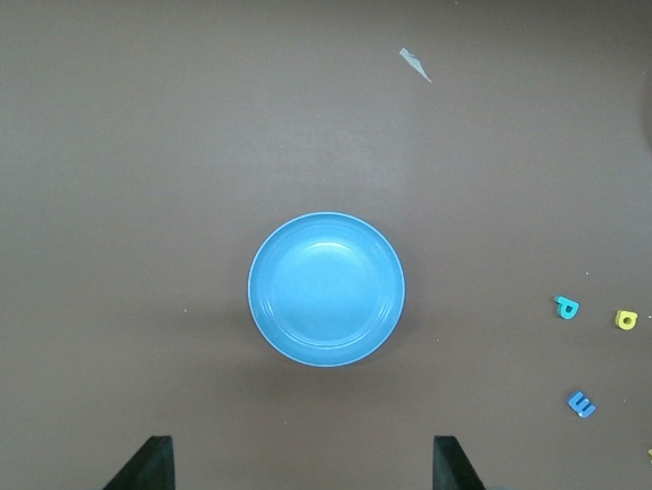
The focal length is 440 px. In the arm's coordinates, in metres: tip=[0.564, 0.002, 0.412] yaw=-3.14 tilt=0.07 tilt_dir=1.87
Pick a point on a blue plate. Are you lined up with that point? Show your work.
Blue plate: at (324, 279)
Where the gripper would land: (318, 277)
Error right in the picture: about 0.009 m
Error up in the picture: about -0.003 m
Picture right, in the arm's axes = (cos(yaw), sin(yaw)) = (cos(-3.14), sin(-3.14)) = (-1.000, -0.002)
Picture up, in the arm's axes = (-sin(yaw), cos(yaw)) = (0.002, -1.000)
Move = error right * picture right + error up * picture up = 0.009 * (-1.000, -0.002) + (-0.003) * (0.002, -1.000) = (-0.009, 0.003) m
New position = tip + move = (0.564, 0.002) + (-0.009, 0.003) = (0.555, 0.005) m
Length of the move = sqrt((-0.009)^2 + 0.003^2) = 0.009 m
Lined up (within 0.02 m)? 0.009 < 0.02, so yes
